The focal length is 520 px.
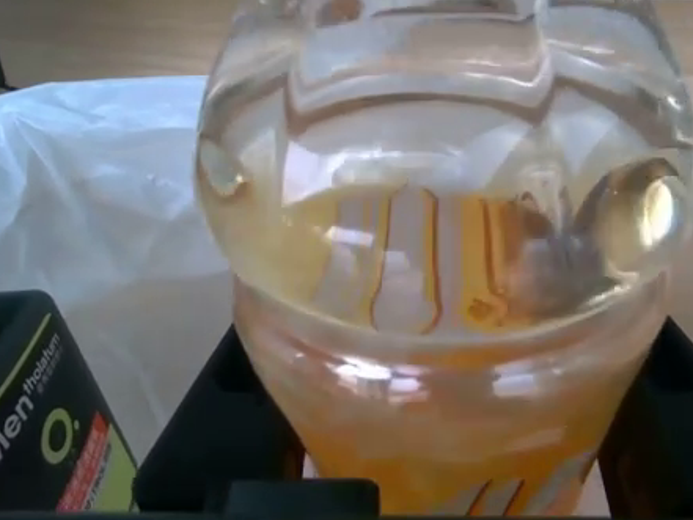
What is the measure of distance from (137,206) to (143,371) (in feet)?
0.238

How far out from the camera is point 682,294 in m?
0.294

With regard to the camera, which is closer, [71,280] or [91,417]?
[91,417]

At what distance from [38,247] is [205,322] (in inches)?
2.92

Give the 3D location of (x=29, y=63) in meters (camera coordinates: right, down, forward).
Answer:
(-0.288, -0.180, 0.503)

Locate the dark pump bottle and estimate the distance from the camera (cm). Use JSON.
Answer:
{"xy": [14, 431], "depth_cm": 13.0}

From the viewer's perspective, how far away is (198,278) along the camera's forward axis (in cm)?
25.0

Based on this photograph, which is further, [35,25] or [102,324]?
[35,25]

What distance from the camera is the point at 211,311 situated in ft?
0.829

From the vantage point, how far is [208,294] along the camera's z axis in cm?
25.2

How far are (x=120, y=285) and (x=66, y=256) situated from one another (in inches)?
0.95

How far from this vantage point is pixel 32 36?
486 millimetres

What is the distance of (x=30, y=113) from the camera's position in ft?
0.650

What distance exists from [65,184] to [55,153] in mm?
13

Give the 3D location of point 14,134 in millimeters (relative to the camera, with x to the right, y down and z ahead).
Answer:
(-118, -45, 198)

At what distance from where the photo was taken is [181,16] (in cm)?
43.4

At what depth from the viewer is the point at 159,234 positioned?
9.30 inches
